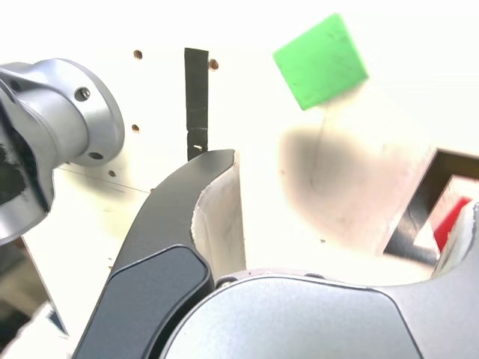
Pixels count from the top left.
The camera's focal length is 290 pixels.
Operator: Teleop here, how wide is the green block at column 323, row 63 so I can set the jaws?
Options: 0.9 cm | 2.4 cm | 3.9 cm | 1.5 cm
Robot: 3.9 cm
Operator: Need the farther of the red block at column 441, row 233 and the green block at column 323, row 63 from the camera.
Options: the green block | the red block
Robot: the red block
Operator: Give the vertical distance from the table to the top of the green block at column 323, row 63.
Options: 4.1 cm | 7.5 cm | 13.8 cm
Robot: 4.1 cm
